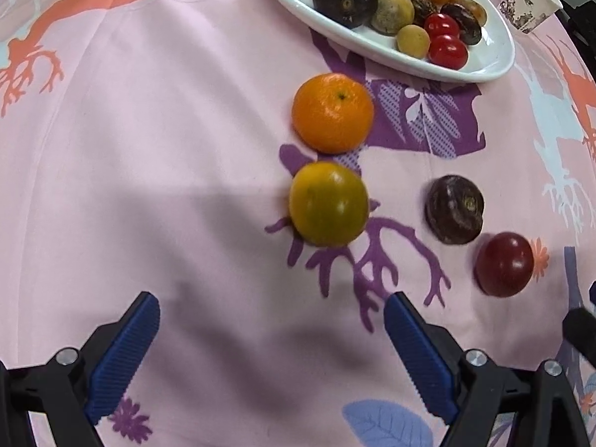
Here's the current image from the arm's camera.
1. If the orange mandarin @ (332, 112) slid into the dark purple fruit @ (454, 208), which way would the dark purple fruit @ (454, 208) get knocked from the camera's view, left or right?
right
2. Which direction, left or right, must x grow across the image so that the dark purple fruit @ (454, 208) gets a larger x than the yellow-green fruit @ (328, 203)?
right
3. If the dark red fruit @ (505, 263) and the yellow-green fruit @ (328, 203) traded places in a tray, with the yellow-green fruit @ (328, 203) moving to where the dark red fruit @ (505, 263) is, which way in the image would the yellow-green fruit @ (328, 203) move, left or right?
right
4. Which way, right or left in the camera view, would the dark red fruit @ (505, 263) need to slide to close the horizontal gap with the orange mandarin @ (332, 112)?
left
